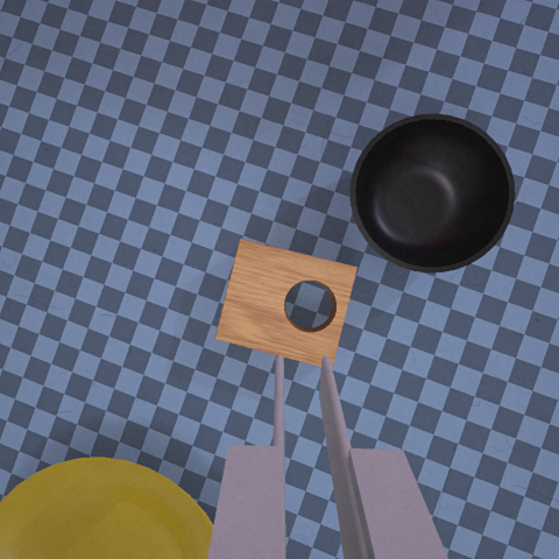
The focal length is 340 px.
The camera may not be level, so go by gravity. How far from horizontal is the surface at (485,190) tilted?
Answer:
~58°
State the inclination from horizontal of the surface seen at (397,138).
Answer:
~65°
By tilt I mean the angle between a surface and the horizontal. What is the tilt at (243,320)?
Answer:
~0°
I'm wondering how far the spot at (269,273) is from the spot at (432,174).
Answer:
~11.7 centimeters
